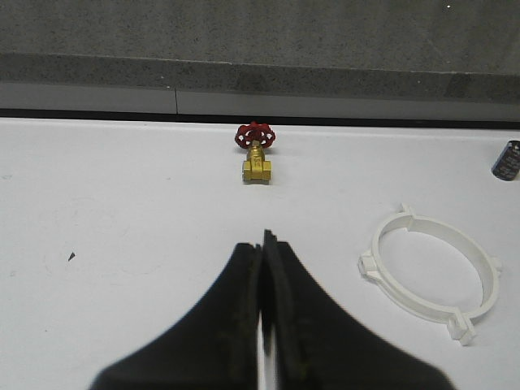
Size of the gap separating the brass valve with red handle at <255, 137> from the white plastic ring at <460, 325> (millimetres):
136 millimeters
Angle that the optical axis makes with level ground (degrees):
45°
